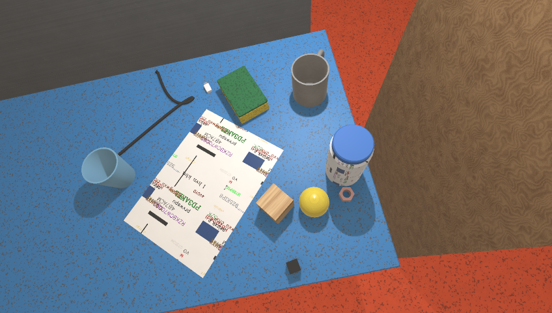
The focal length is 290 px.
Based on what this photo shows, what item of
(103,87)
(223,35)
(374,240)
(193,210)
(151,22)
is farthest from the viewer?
(223,35)

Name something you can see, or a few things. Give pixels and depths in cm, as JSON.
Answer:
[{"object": "cup", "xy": [105, 166], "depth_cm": 61.6}, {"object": "mug", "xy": [310, 74], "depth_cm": 66.5}, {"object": "nut", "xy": [349, 191], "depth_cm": 57.3}]

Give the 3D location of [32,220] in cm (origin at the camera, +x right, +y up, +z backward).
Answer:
(-52.2, -13.7, -62.6)

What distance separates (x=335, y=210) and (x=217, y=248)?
0.243 meters

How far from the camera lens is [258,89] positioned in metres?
0.643

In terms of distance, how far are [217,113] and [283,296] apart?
1060 millimetres

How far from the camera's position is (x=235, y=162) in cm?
62.7

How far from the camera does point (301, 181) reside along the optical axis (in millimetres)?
598

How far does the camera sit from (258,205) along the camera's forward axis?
539 mm

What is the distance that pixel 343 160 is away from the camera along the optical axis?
1.515 ft

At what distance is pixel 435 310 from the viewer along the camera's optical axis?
1.308m

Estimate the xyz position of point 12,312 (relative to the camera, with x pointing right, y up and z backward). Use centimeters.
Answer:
(-50.8, -30.1, -56.3)

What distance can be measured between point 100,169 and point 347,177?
0.499 metres

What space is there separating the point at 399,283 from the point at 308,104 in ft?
3.689

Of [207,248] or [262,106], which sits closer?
[207,248]

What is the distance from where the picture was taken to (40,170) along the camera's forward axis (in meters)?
0.667

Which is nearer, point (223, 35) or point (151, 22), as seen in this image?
point (151, 22)

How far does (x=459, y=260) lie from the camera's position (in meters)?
1.369
